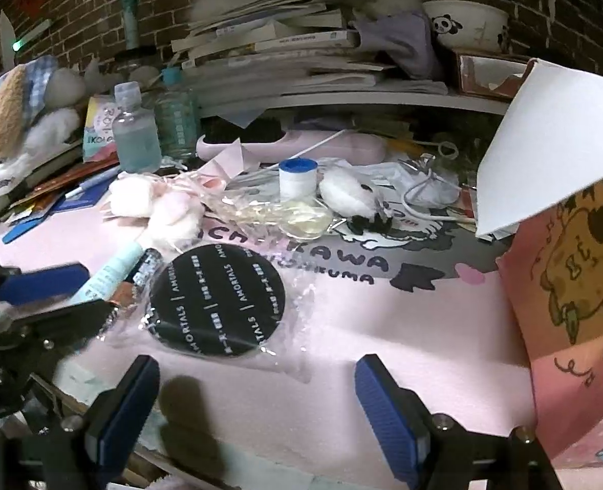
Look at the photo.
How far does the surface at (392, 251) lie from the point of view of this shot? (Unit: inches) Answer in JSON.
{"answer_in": 7.8}

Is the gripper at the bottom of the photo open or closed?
Open

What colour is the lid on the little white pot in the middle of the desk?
The lid is blue.

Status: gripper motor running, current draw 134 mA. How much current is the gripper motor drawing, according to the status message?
134 mA

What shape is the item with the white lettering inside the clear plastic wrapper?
Round, like a flat disc

